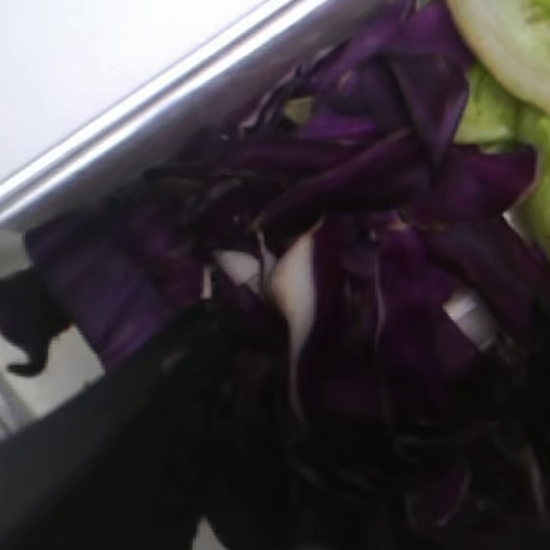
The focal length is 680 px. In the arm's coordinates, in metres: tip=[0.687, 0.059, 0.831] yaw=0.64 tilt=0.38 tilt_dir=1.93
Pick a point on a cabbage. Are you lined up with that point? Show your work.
Cabbage: pixel (363, 263)
Going straight down, the gripper lands at: (374, 330)
Error right in the image ≈ -0.002 m
Error up in the image ≈ 0.013 m
Image right, in the arm's axes = (cos(yaw), sin(yaw)) = (cos(0.64), sin(0.64)) = (0.802, 0.597)
Image up, in the arm's axes = (-sin(yaw), cos(yaw)) = (-0.597, 0.802)
Move = error right × image right + error up × image up = -0.002 × (0.802, 0.597) + 0.013 × (-0.597, 0.802) = (-0.009, 0.009) m
Goal = tip + move = (0.687, 0.059) + (-0.009, 0.009) = (0.678, 0.068) m
Distance to move = √((-0.009)² + 0.009²) = 0.013 m
Lined up (within 0.02 m)? 0.013 < 0.02, so yes
